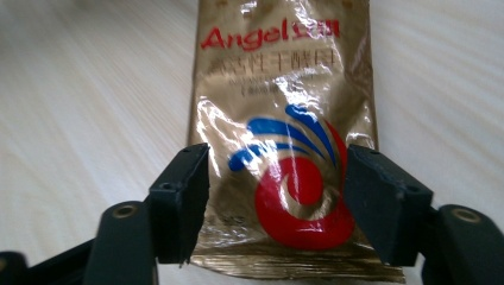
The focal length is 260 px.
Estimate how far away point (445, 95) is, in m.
0.130
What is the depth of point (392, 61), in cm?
14.2
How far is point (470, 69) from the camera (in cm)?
13.3
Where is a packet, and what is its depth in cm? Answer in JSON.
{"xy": [282, 109], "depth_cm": 11.4}
